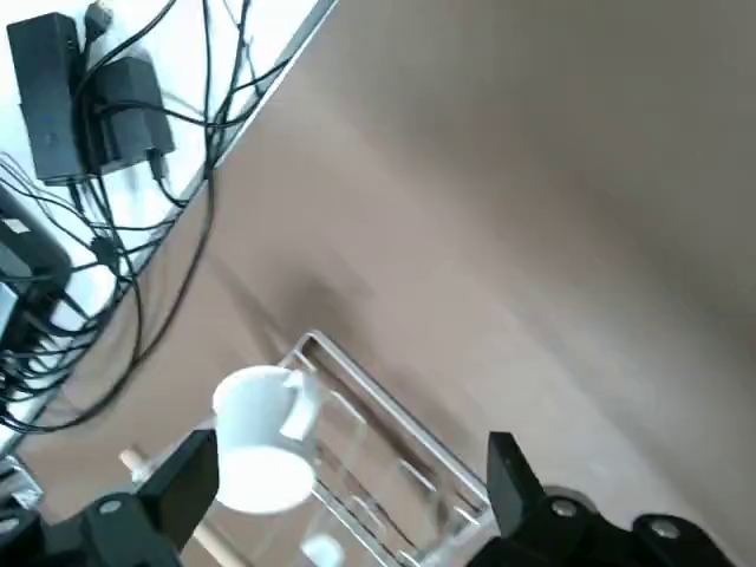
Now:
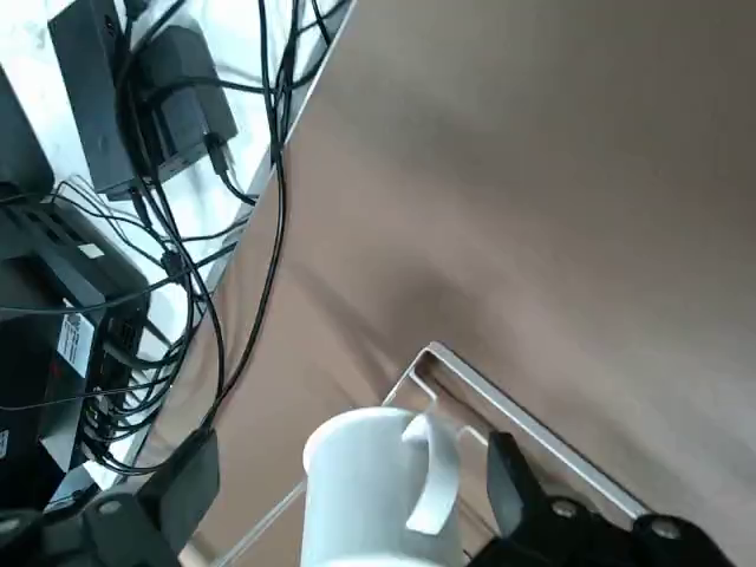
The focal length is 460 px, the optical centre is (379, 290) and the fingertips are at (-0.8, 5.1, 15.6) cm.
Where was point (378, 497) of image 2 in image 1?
[264, 416]
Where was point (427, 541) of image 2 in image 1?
[290, 440]
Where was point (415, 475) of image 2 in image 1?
[288, 405]
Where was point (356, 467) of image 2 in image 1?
[251, 399]
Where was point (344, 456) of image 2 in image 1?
[244, 393]
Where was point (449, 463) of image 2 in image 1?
[311, 399]
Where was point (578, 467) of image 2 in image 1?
[408, 423]
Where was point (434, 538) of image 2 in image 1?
[295, 439]
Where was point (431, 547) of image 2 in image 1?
[292, 443]
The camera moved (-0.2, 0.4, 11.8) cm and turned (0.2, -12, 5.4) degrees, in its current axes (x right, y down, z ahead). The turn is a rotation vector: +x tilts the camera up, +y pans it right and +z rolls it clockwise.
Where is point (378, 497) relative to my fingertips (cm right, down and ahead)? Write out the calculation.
In image 1: (264, 416)
Lens distortion: small
Without the rotation = (264, 416) rotated by (-0.2, 12, -5.4) degrees = (374, 420)
Parallax in y = 420 − 497 = -77 px
Pixels from centre = 420 − 290 = 130 px
Depth = (focal length × move down − pixels from centre × move ahead) / parallax = (460 × 0.4 − 130 × 11.8) / (-77) = (184 − 1534) / (-77) = -1350 / (-77) = 17.5 cm
Right of the camera = (x − centre x) × depth / focal length = (378 − 379) × 17.5 / 460 = 0.0 cm
Down from the camera = (y − centre y) × depth / focal length = (497 − 290) × 17.5 / 460 = 7.9 cm
Offset = (right, down, depth) − fingertips = (0.0, 7.9, 17.5) − (-0.8, 5.1, 15.6) = (0.8, 2.8, 1.9) cm
Between the fingers? no
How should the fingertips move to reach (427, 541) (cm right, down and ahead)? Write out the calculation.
In image 1: (290, 440)
Lens distortion: small
Without the rotation = (290, 440) rotated by (-0.2, 12, -5.4) degrees = (402, 443)
Parallax in y = 443 − 541 = -98 px
Pixels from centre = 443 − 290 = 153 px
Depth = (focal length × move down − pixels from centre × move ahead) / parallax = (460 × 0.4 − 153 × 11.8) / (-98) = (184 − 1805.4) / (-98) = -1621.4 / (-98) = 16.5 cm
Right of the camera = (x − centre x) × depth / focal length = (427 − 379) × 16.5 / 460 = 1.7 cm
Down from the camera = (y − centre y) × depth / focal length = (541 − 290) × 16.5 / 460 = 9.0 cm
Offset = (right, down, depth) − fingertips = (1.7, 9.0, 16.5) − (-0.8, 5.1, 15.6) = (2.5, 3.9, 0.9) cm
Between the fingers? no
